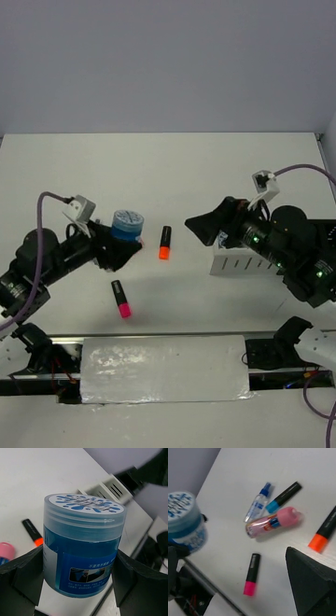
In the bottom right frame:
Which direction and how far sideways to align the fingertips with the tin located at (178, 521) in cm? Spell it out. Left by seven centimetres.
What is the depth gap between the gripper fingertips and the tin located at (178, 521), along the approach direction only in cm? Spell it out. Seven centimetres.
